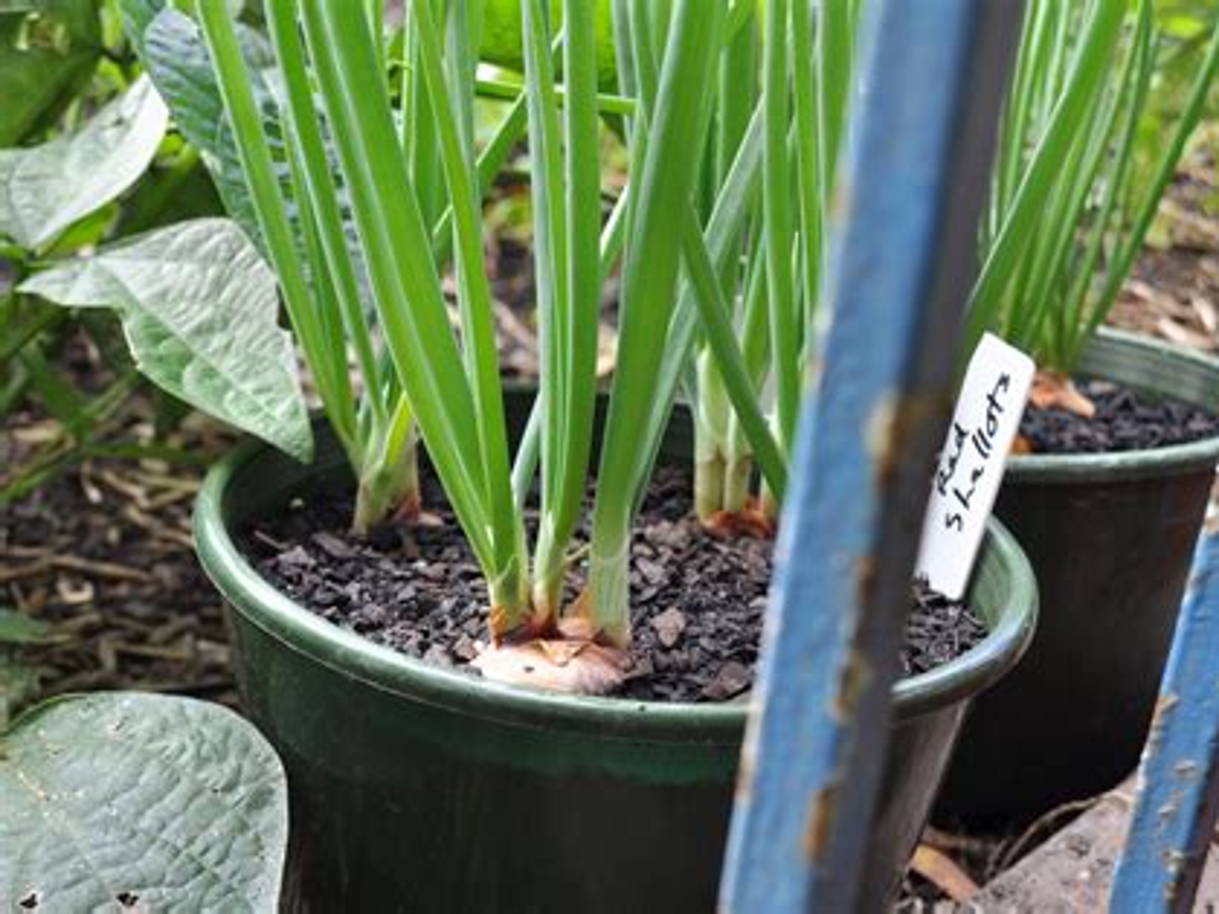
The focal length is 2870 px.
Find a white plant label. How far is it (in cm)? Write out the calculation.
Pixel: (973, 462)
Opposite edges: (936, 590), (1005, 343)
Size in the image = sqrt((1005 - 936)^2 + (590 - 343)^2) = 256 px
True size ≈ 8.3 cm
Distance = focal length * true size / size in the image = 2870 * 8.3 / 256 = 93.1 cm
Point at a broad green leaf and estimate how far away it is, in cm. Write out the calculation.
Pixel: (198, 323)
Opposite edges: (108, 248), (309, 422)
Size in the image = sqrt((309 - 108)^2 + (422 - 248)^2) = 266 px
True size ≈ 8.4 cm
Distance = focal length * true size / size in the image = 2870 * 8.4 / 266 = 90.6 cm
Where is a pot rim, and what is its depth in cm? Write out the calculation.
Pixel: (564, 706)
Opposite edges: (227, 602), (999, 677)
Size in the image = sqrt((999 - 227)^2 + (677 - 602)^2) = 776 px
True size ≈ 22.4 cm
Distance = focal length * true size / size in the image = 2870 * 22.4 / 776 = 82.8 cm
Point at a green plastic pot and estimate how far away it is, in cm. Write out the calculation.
Pixel: (1092, 599)
Opposite edges: (1017, 825), (1179, 349)
Size in the image = sqrt((1179 - 1017)^2 + (825 - 349)^2) = 503 px
True size ≈ 20.0 cm
Distance = focal length * true size / size in the image = 2870 * 20.0 / 503 = 114.1 cm
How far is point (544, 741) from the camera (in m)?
0.820
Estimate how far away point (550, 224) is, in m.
0.845
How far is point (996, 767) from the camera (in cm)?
115.6
